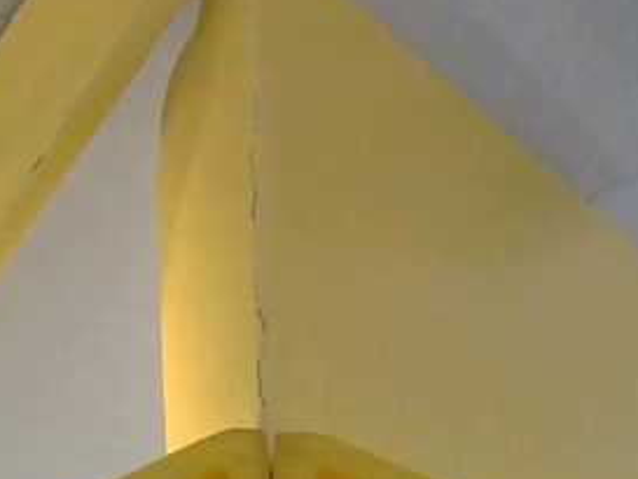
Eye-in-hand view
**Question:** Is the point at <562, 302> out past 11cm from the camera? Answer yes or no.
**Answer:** yes

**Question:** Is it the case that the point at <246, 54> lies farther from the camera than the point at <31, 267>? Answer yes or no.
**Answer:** no

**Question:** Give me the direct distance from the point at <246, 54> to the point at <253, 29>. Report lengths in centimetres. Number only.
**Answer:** 0.4

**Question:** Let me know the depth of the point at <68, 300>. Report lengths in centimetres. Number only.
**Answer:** 17.6

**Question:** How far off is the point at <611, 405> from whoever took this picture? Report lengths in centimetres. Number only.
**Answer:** 21.8

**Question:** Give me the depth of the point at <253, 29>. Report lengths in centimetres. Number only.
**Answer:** 12.6

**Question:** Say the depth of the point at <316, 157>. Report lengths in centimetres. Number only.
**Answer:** 13.4

